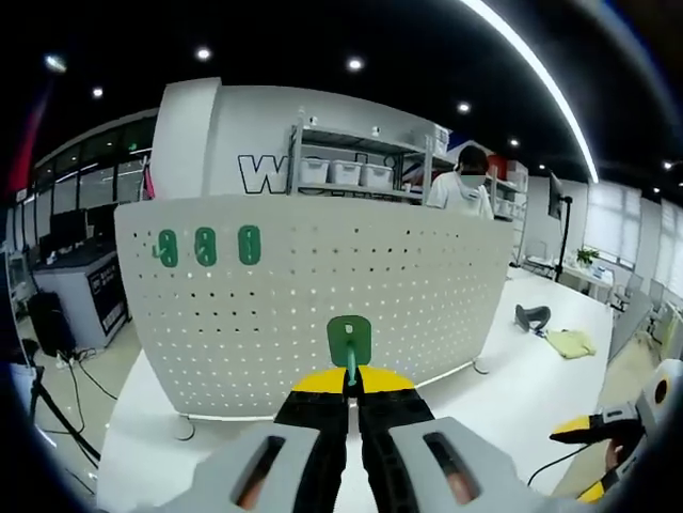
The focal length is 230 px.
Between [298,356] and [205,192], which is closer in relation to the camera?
[298,356]

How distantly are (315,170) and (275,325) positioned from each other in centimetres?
200.9

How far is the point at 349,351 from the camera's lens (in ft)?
0.394

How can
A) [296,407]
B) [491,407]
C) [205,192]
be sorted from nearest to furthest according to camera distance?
[296,407], [491,407], [205,192]

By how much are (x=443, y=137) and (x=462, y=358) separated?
290.3 centimetres

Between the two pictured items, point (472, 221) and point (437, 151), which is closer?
point (472, 221)

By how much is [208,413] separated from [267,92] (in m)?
2.986

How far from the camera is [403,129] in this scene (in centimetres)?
278.9

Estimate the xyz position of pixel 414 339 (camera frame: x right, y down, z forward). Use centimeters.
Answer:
(12.0, 13.8, 37.4)

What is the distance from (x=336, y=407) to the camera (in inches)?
2.73

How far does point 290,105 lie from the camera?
86.19 inches

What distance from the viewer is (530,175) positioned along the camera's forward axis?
3.719 meters

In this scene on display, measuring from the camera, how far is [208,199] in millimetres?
206

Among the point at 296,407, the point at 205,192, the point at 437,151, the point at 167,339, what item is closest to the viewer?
the point at 296,407

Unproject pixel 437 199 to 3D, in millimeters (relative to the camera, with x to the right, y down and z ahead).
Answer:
(632, -441, 1466)

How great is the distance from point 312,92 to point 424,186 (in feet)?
6.009

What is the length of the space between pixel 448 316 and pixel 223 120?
9.374ft

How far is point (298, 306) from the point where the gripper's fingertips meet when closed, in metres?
0.166

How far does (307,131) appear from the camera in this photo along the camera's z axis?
190.5cm

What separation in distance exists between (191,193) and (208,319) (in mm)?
2316

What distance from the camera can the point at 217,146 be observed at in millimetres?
2022

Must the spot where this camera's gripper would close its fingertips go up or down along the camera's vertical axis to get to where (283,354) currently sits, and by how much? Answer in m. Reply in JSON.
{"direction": "down", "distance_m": 0.080}

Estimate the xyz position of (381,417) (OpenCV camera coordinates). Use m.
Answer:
(0.011, 0.050, 0.060)

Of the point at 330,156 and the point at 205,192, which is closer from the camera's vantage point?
the point at 205,192

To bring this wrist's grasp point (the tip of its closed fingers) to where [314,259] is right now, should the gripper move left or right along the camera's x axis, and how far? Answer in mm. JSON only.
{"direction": "left", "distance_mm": 37}

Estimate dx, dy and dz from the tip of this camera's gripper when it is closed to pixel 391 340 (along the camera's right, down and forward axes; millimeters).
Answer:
(75, 79, 229)

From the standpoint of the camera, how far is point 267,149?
2258mm
